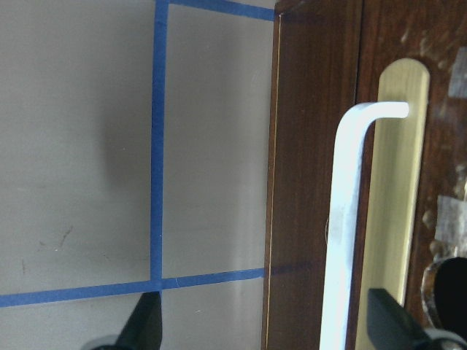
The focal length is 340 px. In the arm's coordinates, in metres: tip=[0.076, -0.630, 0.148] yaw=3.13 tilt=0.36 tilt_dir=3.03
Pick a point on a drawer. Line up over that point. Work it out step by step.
Drawer: pixel (314, 146)
Going straight down, the gripper lands at: (190, 218)
Offset right in the picture ≈ 0.077 m
Offset up in the picture ≈ 0.065 m
Picture right, in the arm's axes = (cos(yaw), sin(yaw)) = (cos(3.13), sin(3.13)) = (-1.000, 0.012)
Picture up, in the arm's axes = (-sin(yaw), cos(yaw)) = (-0.012, -1.000)
Move = offset right × picture right + offset up × picture up = 0.077 × (-1.000, 0.012) + 0.065 × (-0.012, -1.000) = (-0.078, -0.064) m
New position = tip + move = (0.076, -0.630) + (-0.078, -0.064) = (-0.002, -0.694) m
Distance to move = √((-0.078)² + (-0.064)²) = 0.101 m
Lined up already (within 0.02 m)? 0.101 ≥ 0.02, so no
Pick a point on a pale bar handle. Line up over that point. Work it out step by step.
Pale bar handle: pixel (344, 219)
Going straight down, the gripper lands at: (190, 218)
Offset right in the picture ≈ 0.041 m
Offset up in the picture ≈ 0.035 m
Picture right, in the arm's axes = (cos(yaw), sin(yaw)) = (cos(3.13), sin(3.13)) = (-1.000, 0.012)
Picture up, in the arm's axes = (-sin(yaw), cos(yaw)) = (-0.012, -1.000)
Move = offset right × picture right + offset up × picture up = 0.041 × (-1.000, 0.012) + 0.035 × (-0.012, -1.000) = (-0.041, -0.035) m
New position = tip + move = (0.076, -0.630) + (-0.041, -0.035) = (0.035, -0.665) m
Distance to move = √((-0.041)² + (-0.035)²) = 0.054 m
Lined up already (within 0.02 m)? 0.054 ≥ 0.02, so no
